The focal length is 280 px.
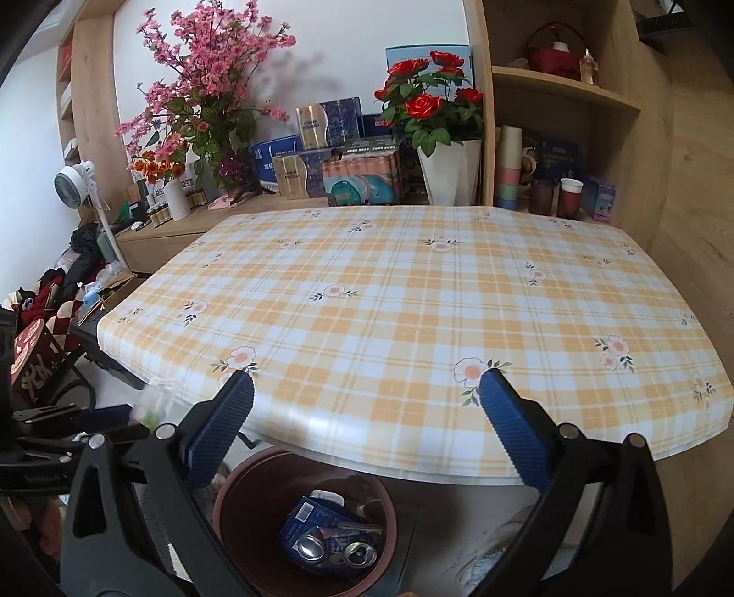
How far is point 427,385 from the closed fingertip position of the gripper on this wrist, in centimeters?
15.8

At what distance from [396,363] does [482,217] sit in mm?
437

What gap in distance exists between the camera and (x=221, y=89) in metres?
0.739

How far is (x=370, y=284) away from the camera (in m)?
0.417

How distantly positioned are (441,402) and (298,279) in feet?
0.983

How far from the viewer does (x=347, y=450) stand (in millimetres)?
230

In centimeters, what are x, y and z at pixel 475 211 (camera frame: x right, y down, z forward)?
(25.0, -19.3, 60.9)

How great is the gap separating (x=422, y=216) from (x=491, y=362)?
1.369 feet

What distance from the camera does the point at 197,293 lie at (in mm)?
458

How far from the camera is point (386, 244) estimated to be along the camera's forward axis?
0.513 meters

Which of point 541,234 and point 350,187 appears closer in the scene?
point 541,234

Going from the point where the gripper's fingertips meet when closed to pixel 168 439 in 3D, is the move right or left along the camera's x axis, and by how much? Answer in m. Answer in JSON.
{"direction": "left", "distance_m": 0.060}

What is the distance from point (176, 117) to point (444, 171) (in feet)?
3.437

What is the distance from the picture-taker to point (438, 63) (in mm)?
480

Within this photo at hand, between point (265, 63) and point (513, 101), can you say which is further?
point (265, 63)

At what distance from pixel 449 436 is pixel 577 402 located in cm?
14.1

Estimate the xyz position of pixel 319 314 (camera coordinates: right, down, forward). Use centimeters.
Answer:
(-6.4, 2.6, 37.4)

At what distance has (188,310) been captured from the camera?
416 mm

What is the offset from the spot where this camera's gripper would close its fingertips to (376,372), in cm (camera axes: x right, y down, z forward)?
(0.8, 4.4, 15.7)

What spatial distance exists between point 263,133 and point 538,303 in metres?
1.214

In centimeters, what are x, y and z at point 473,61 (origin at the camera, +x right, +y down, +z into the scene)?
(32.4, -71.7, 60.3)

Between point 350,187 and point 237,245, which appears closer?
point 237,245

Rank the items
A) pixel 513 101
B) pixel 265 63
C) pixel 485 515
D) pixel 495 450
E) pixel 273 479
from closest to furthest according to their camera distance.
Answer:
1. pixel 495 450
2. pixel 273 479
3. pixel 485 515
4. pixel 513 101
5. pixel 265 63

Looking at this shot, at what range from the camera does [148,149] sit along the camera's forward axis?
916 millimetres

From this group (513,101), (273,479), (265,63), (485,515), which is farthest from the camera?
(265,63)

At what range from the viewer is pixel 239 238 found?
648 millimetres

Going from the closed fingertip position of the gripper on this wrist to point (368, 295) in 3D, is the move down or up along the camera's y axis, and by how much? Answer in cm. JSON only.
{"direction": "up", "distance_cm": 3.5}
